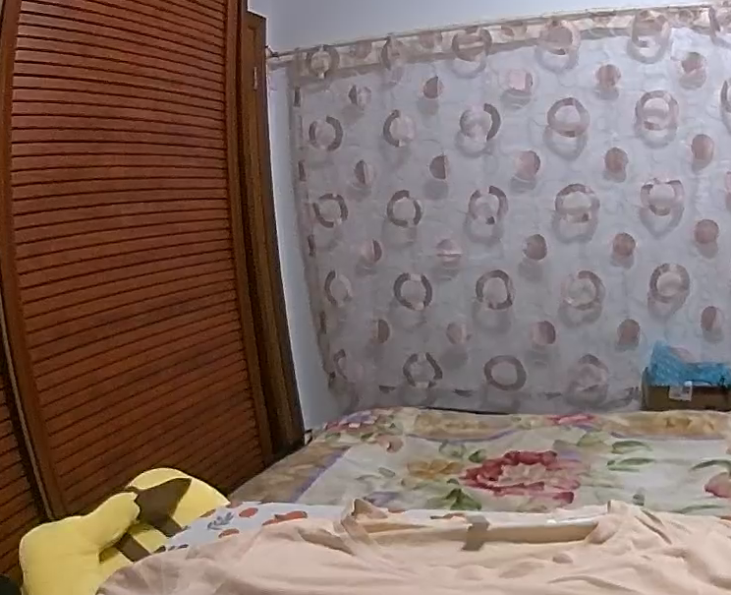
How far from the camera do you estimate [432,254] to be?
2.347 metres

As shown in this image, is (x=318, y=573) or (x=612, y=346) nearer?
(x=318, y=573)

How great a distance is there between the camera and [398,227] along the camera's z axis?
239.8cm

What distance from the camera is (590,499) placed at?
3.397ft

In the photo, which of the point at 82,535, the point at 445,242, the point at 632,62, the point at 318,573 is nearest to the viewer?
the point at 318,573

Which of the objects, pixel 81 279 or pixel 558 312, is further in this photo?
pixel 558 312

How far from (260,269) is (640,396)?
4.670 ft

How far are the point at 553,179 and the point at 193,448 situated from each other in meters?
1.544

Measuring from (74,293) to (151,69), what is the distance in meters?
0.522

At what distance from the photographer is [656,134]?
1959 millimetres

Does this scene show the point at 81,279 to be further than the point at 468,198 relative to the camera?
No

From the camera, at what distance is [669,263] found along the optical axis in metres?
1.979

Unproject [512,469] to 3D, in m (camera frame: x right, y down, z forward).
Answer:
(0.312, 0.367, 1.235)

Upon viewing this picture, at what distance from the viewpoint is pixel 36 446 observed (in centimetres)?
92.5

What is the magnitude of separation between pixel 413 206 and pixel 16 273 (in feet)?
5.443

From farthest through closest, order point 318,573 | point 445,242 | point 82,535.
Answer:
point 445,242
point 82,535
point 318,573

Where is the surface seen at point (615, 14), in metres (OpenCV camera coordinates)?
(0.830, -1.112, 1.972)

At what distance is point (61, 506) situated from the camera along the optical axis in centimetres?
94.6

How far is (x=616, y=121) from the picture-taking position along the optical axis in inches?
79.39

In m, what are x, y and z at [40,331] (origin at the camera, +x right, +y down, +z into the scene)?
(-0.580, 0.023, 0.969)

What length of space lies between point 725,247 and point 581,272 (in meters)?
0.541

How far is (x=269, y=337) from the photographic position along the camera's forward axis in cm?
159.4

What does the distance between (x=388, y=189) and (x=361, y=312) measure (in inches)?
20.03
